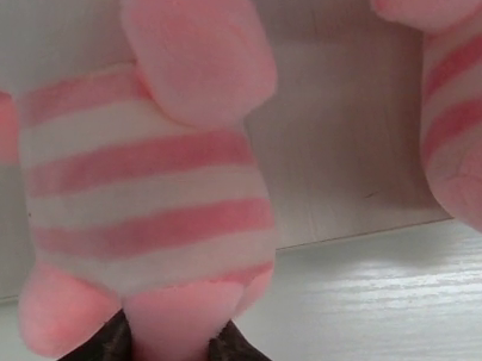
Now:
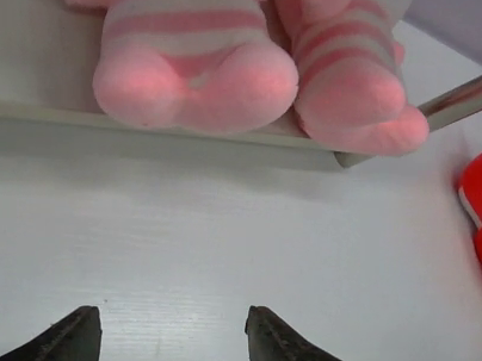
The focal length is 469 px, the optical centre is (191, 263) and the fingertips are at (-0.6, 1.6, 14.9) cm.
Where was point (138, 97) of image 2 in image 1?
[46, 346]
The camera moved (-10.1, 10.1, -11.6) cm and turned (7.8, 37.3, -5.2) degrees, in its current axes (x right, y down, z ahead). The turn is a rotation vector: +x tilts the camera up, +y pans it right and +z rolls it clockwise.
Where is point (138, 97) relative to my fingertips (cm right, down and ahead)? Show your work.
Match in image 1: (46, 346)
Lens distortion: small
Without the rotation = (46, 346) rotated by (-7.8, -37.3, 5.2) degrees = (-512, 453)
Disparity in x = -512 - 138 = -650 px
Pixels from centre = -512 - 191 = -703 px
Depth = (focal length * move right - pixels from centre * move ahead) / disparity = (469 * (-10.1) - (-703) * (-11.6)) / (-650) = (-4736.9 - 8154.8) / (-650) = -12891.7 / (-650) = 19.8 cm
Right of the camera = (x - centre x) * depth / focal length = (138 - 191) * 19.8 / 469 = -2.2 cm
Down from the camera = (y - centre y) * depth / focal length = (97 - 263) * 19.8 / 469 = -7.0 cm
Offset = (right, down, depth) - fingertips = (-2.2, -7.0, 19.8) - (-0.6, 1.6, 14.9) = (-1.6, -8.6, 4.9) cm
Would the fingertips close on that exact spot? no
